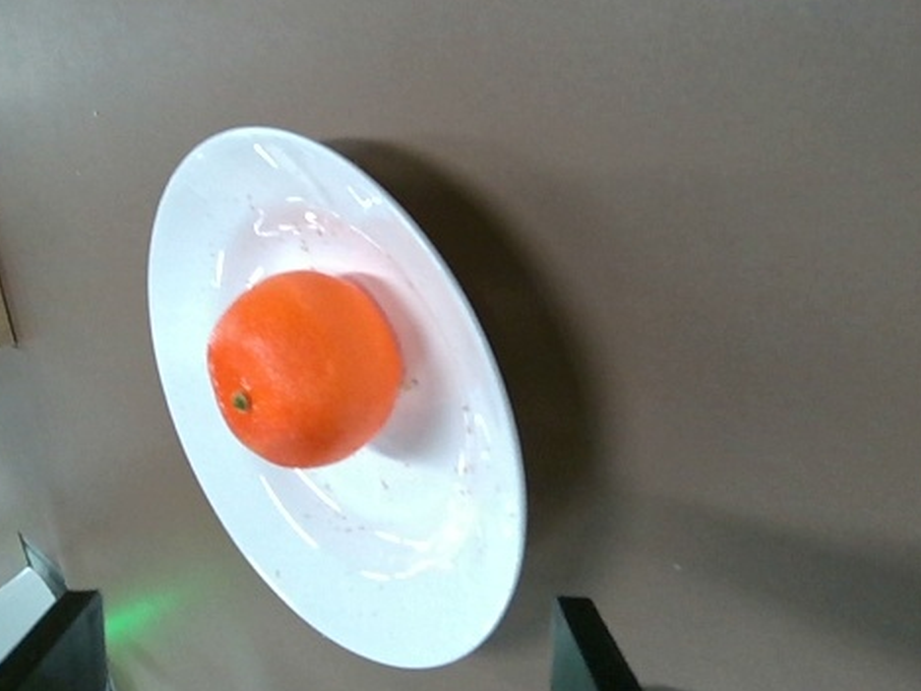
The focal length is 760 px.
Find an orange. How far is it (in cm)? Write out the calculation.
Location: (304, 347)
Opposite edges: (261, 281), (348, 454)
Span in the image = √((348 - 261)² + (454 - 281)²) = 194 px
True span ≈ 6.9 cm
Distance from the camera = focal length × true span / span in the image = 760 × 6.9 / 194 = 27.0 cm
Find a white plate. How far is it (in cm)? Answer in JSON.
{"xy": [390, 544], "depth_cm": 32.2}
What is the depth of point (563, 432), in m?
0.255
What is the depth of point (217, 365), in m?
0.279
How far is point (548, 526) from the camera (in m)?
0.273
